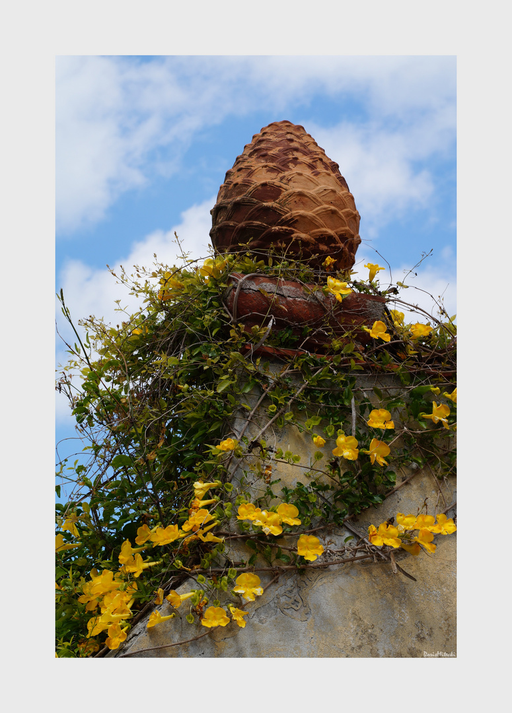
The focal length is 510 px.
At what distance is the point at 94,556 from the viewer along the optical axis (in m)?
2.34

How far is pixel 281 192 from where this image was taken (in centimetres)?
254

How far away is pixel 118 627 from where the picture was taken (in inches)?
70.1

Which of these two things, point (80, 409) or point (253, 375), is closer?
point (253, 375)

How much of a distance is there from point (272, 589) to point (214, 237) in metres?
1.79

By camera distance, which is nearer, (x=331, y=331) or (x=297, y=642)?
(x=297, y=642)

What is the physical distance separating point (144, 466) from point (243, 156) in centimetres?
173

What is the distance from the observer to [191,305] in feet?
7.47

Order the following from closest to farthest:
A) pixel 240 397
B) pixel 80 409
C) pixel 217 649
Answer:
pixel 217 649 < pixel 240 397 < pixel 80 409

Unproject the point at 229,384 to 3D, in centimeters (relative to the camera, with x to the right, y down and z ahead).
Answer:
(-10, 11, 201)

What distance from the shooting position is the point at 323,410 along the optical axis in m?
2.08

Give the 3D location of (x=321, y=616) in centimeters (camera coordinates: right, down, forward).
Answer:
(23, 92, 182)

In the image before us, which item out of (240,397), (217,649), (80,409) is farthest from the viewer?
(80,409)

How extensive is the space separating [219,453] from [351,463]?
541 mm

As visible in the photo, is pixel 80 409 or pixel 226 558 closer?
pixel 226 558

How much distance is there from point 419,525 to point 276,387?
0.73m

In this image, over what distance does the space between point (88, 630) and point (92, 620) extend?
174mm

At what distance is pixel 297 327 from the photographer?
2.16 meters

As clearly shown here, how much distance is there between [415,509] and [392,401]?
0.44 m

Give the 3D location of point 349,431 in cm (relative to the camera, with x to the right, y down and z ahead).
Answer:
(38, 31, 208)

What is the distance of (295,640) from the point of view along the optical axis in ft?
5.84

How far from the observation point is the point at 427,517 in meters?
1.83

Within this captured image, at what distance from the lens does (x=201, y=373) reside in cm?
224
